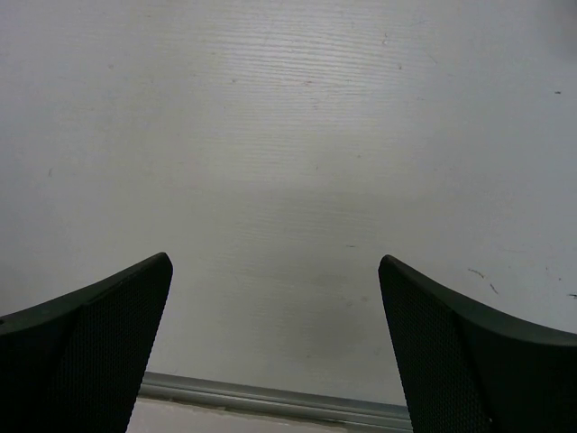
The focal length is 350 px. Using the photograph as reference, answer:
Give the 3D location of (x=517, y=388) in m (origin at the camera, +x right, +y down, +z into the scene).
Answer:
(0.039, 0.028, 0.060)

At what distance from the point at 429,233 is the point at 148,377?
0.32m

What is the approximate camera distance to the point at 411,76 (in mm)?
289

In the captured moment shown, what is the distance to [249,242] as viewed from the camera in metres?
0.33

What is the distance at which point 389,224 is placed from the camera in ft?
1.03

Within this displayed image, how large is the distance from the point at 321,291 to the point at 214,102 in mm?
197

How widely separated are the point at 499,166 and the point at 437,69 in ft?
0.32

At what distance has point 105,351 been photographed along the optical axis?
0.320 ft

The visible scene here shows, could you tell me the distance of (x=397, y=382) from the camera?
1.116ft

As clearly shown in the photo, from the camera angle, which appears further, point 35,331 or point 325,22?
point 325,22

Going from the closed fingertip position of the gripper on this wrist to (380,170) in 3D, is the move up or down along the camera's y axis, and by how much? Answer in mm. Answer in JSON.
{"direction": "up", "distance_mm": 62}

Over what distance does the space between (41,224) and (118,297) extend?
315 mm

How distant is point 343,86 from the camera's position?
295 mm

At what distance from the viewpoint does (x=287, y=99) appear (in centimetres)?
30.2

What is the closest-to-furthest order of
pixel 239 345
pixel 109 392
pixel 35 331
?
pixel 35 331 → pixel 109 392 → pixel 239 345

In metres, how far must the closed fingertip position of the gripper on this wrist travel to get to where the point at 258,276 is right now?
0.19

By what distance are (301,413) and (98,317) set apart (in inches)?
12.66

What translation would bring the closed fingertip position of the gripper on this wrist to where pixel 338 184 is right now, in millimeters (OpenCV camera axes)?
(50, -50, 162)

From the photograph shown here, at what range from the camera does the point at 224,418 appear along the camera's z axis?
0.36 meters

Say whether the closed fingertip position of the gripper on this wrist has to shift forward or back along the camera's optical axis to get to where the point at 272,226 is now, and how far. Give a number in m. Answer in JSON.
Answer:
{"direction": "forward", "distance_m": 0.175}

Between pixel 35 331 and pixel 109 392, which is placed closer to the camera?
pixel 35 331

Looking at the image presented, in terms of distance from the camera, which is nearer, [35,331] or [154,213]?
[35,331]

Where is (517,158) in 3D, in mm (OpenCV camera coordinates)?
(191, -54, 293)

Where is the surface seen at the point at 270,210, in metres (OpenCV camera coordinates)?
(-0.016, -0.011, 0.322)

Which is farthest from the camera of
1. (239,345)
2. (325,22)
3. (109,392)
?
(239,345)

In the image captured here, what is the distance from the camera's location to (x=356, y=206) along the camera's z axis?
31.3 cm

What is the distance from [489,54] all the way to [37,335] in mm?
338
